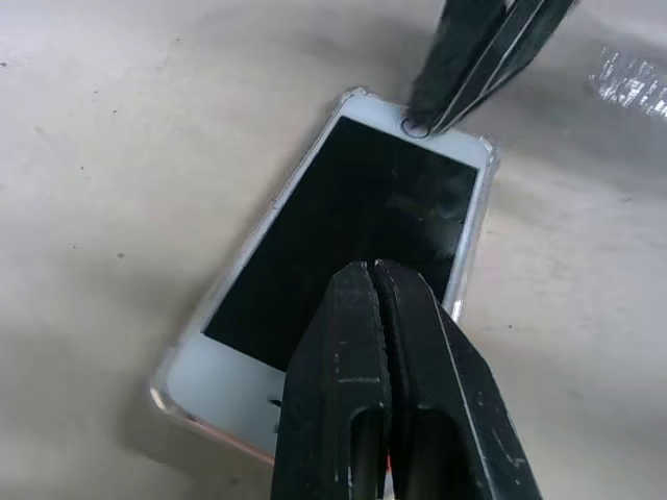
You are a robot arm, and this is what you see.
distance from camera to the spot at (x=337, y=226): 4.6 in
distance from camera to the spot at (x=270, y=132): 5.3 in
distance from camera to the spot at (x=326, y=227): 4.6 in
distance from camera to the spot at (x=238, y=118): 5.4 in
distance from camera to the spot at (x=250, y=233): 4.4 in
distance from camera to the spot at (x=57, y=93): 5.3 in
